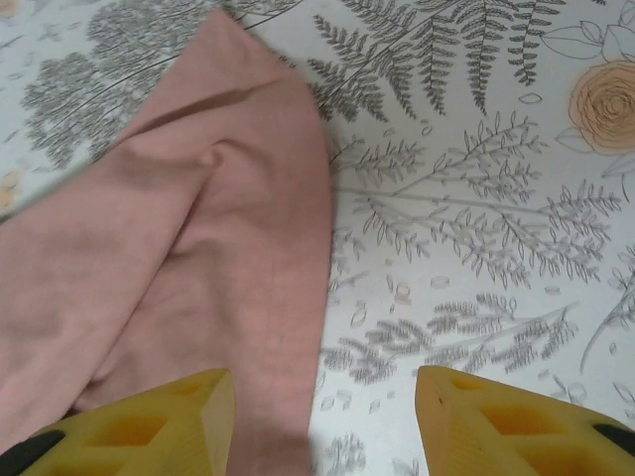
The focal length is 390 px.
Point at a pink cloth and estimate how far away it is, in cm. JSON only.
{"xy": [175, 263], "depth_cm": 18.8}
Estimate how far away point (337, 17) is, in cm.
18.1
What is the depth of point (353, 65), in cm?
18.0
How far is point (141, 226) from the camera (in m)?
0.183
